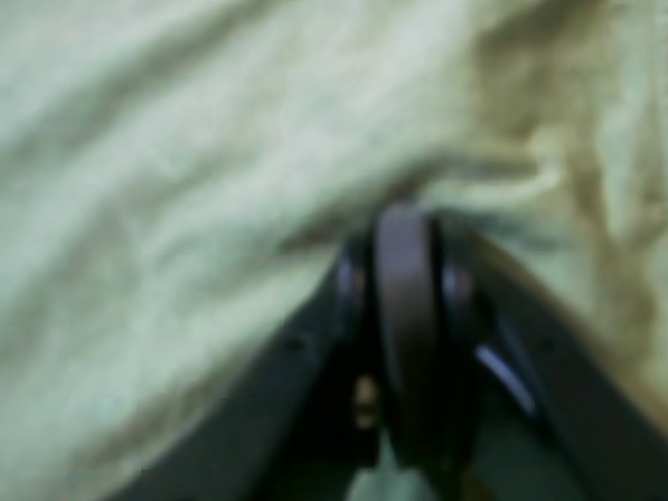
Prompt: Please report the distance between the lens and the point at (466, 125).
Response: approx. 4.5 inches

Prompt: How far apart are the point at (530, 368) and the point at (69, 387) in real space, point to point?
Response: approx. 3.8 inches

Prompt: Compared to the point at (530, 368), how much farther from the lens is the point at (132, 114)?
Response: approx. 2.7 inches

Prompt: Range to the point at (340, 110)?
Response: approx. 5.0 inches

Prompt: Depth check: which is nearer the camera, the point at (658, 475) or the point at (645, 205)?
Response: the point at (658, 475)

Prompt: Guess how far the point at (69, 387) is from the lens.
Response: approx. 5.1 inches

